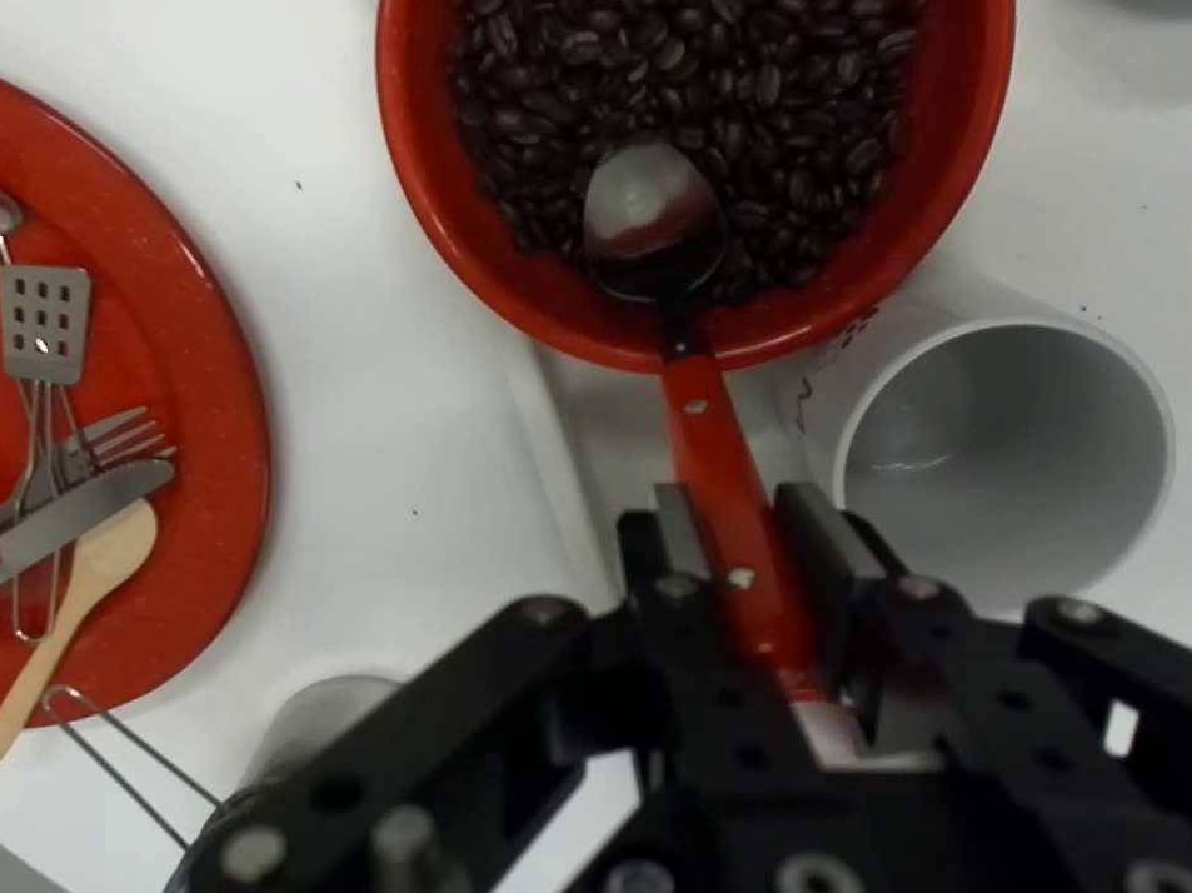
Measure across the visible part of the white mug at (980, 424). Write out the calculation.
Physical span ≈ 8.7 cm
Edge pixels: (859, 320), (1128, 552)
Span in pixels = √((1128 − 859)² + (552 − 320)²) = 355 px
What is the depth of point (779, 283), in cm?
27.4
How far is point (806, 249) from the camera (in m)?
0.269
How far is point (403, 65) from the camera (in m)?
0.240
